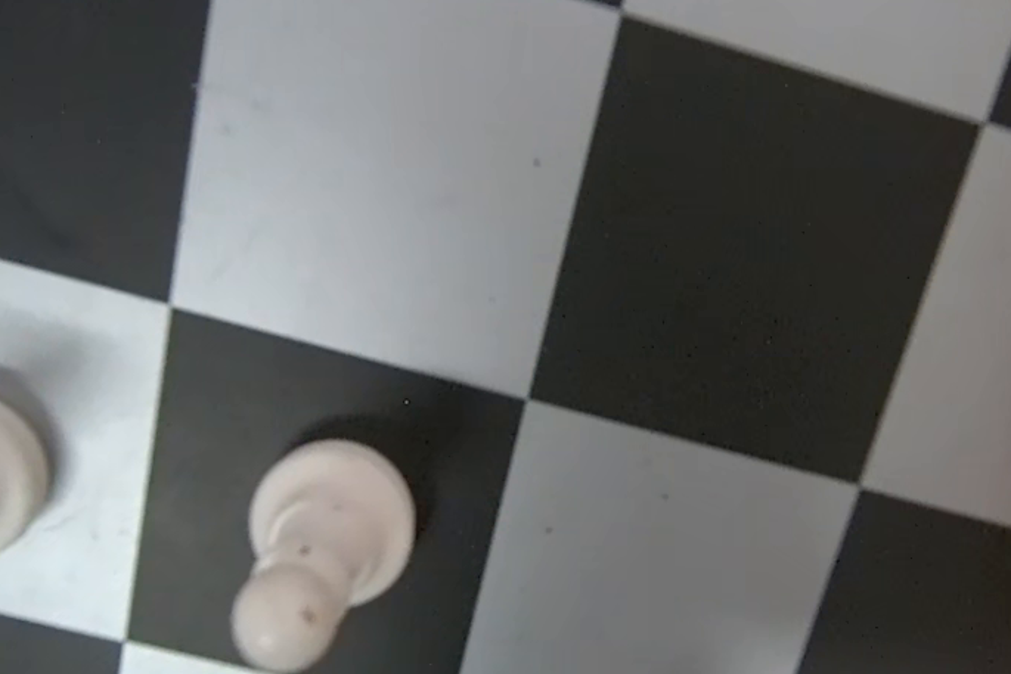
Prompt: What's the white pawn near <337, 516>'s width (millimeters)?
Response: 15 millimeters

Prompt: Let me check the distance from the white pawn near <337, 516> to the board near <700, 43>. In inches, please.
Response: 2.1 inches

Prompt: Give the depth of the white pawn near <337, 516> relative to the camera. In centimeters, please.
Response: 9.3 centimeters

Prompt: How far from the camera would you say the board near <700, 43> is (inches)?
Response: 3.6 inches

